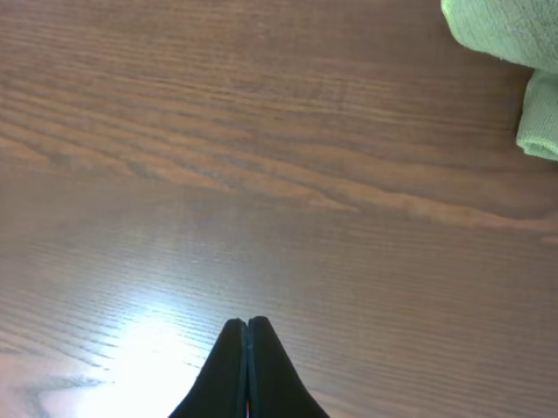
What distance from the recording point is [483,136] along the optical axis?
1.051 ft

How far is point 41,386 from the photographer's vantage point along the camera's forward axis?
1.075 ft

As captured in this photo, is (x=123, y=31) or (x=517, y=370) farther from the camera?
(x=123, y=31)

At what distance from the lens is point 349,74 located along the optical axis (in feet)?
1.078

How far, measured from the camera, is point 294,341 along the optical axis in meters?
0.319

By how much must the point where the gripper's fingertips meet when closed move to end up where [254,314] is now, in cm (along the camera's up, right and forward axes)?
(-5.5, -1.2, 22.7)

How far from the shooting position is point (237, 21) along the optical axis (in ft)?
1.103

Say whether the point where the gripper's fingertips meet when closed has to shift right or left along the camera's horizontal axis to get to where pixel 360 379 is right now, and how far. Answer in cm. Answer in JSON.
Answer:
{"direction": "right", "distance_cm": 7.6}

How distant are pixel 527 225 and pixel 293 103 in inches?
8.28

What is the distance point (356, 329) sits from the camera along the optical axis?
31.7 cm

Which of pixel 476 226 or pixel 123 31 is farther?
pixel 123 31

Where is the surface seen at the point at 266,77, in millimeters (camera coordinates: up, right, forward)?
(116, -12, 332)

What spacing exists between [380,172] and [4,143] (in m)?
0.354

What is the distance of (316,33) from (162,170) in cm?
18.2

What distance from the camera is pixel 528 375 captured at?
30.9 centimetres

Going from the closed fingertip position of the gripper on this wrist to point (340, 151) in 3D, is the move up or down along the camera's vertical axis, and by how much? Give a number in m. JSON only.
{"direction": "up", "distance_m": 0.083}

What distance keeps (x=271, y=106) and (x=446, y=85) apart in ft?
0.477

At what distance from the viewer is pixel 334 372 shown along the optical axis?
316 millimetres

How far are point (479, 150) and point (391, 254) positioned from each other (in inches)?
4.33

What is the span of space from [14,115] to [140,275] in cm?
20.3

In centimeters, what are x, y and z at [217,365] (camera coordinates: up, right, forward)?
(-2.9, -1.1, 6.8)

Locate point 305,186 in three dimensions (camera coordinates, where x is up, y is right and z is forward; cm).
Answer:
(1.9, 2.1, 32.5)

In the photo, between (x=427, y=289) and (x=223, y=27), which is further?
(x=223, y=27)

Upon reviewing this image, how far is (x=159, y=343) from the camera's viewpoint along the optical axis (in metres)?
0.324

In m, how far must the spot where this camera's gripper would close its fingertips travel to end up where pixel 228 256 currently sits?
0.233
